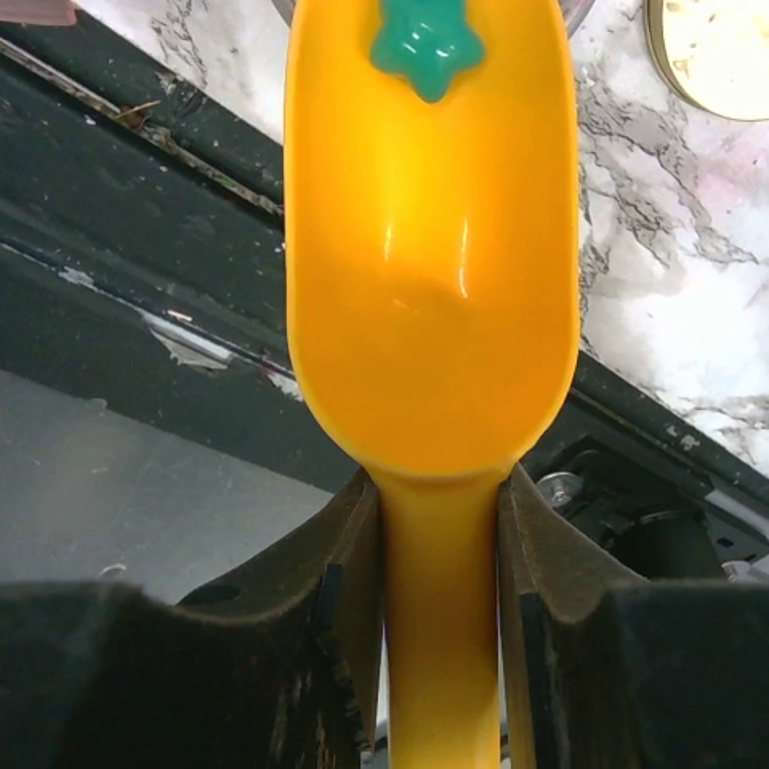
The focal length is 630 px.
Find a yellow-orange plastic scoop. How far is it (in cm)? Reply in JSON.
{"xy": [433, 212], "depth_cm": 14.2}
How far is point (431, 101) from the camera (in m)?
0.14
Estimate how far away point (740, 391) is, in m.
0.33
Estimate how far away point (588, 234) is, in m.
0.26
